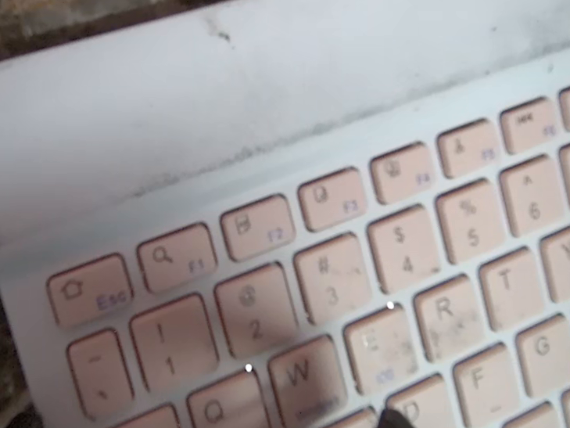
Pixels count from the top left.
Q: I'm wondering how far pixel [153, 280] is from pixel [418, 41]. [mm] No need to be exact. Leave out the unit.
A: 68
Q: Is pixel [418, 41] more distant from the camera than 71 mm? (Y/N)
A: Y.
Q: Could you figure out which of pixel [153, 280] and pixel [429, 323] is farther away?
A: pixel [429, 323]
Q: How far is pixel [154, 12] from where the picture was taken (mm)? No need to be exact. Leave out the unit.
A: 94
